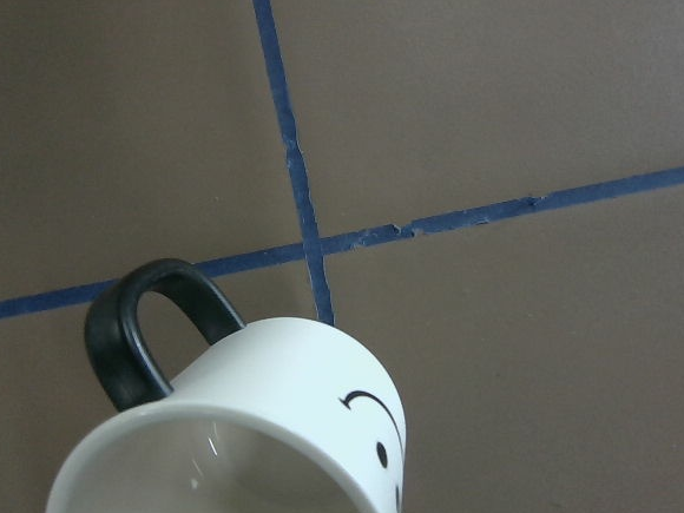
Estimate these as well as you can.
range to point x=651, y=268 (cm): 29
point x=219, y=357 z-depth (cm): 16
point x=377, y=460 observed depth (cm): 15
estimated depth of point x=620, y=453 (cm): 29
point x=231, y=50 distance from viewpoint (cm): 31
